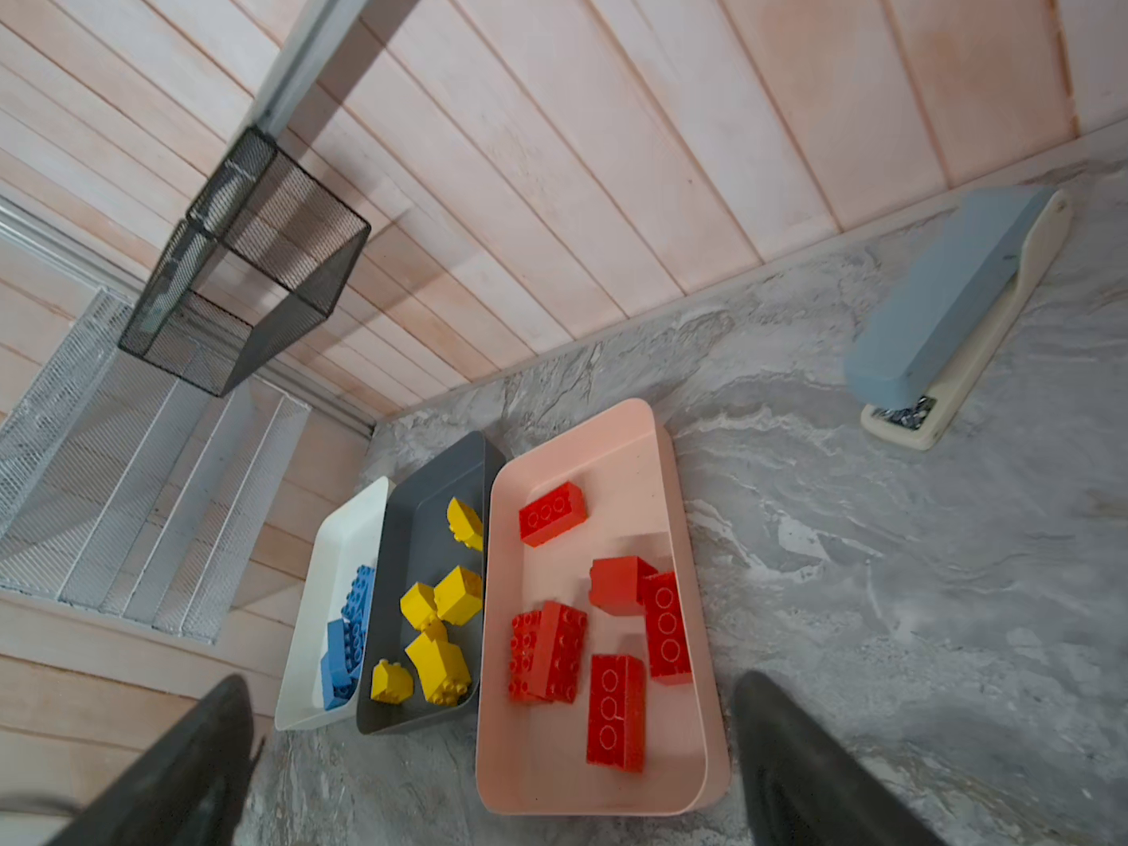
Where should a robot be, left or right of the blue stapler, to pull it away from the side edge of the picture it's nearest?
left
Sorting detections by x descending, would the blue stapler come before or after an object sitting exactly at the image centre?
before
